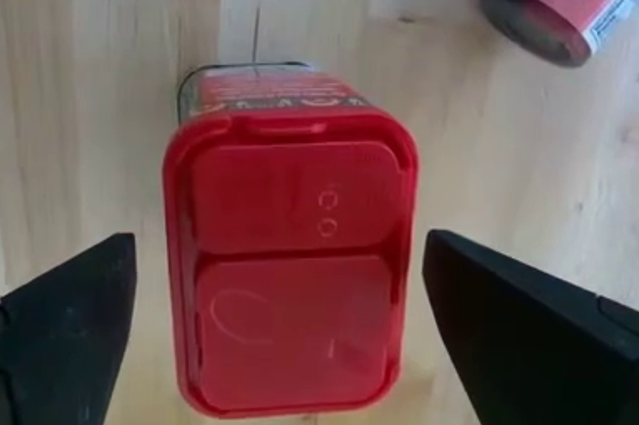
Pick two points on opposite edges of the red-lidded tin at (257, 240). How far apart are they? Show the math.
Actual size ≈ 4.5 cm
Edge pixels: (167, 240), (409, 240)
Apparent size = 409 - 167 = 242 px
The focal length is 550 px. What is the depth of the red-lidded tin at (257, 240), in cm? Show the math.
Distance = focal length * actual size / apparent size = 550 * 4.5 / 242 = 10.2 cm
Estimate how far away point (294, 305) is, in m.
0.103
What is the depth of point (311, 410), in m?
0.113
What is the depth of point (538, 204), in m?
0.191
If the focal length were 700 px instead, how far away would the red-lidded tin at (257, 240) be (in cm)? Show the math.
Distance = focal length * actual size / apparent size = 700 * 4.5 / 242 = 13.0 cm
